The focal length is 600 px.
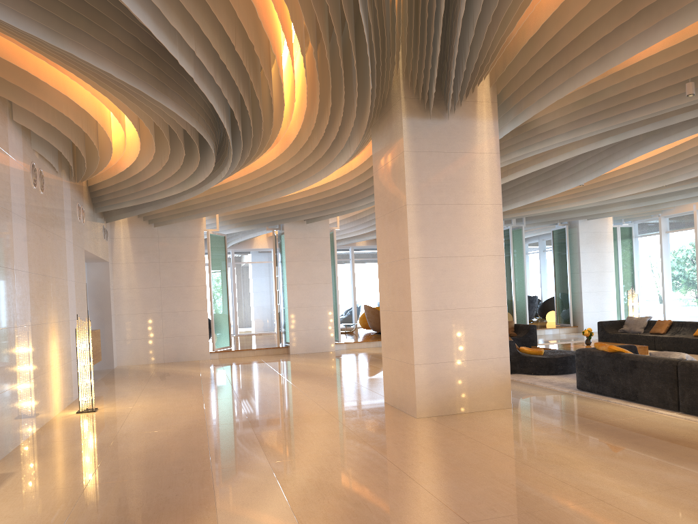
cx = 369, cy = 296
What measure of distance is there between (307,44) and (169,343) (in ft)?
31.7

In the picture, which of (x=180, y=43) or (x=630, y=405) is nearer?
(x=180, y=43)

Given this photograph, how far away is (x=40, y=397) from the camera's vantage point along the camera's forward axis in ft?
25.2

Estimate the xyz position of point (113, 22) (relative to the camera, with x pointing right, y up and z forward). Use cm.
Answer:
(-216, 231, 509)

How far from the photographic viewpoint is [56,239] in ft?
29.8

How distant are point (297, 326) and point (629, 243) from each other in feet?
37.5

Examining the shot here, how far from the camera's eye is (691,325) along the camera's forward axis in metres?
12.7

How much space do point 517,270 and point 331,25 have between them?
495 inches

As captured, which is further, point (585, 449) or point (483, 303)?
point (483, 303)

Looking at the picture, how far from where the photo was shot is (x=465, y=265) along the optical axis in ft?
23.8

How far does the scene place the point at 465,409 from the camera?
7243 millimetres

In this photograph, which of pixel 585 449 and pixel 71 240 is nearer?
pixel 585 449

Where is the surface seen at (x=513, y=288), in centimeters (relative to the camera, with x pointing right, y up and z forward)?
(440, 27, 1851)

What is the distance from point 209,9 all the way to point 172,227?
1127cm

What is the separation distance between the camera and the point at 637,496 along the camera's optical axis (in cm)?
412

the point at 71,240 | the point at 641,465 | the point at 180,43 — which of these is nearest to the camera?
the point at 641,465

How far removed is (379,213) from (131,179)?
228 inches

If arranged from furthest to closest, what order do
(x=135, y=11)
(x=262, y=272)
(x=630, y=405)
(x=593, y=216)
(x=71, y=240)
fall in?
(x=262, y=272) → (x=593, y=216) → (x=71, y=240) → (x=630, y=405) → (x=135, y=11)

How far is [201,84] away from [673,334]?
36.7ft

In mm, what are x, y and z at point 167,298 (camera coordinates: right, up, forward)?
(-5253, -41, 15674)

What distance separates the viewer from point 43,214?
8343 millimetres

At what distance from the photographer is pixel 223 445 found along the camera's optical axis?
20.3 ft

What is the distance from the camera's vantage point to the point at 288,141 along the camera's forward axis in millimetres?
9687
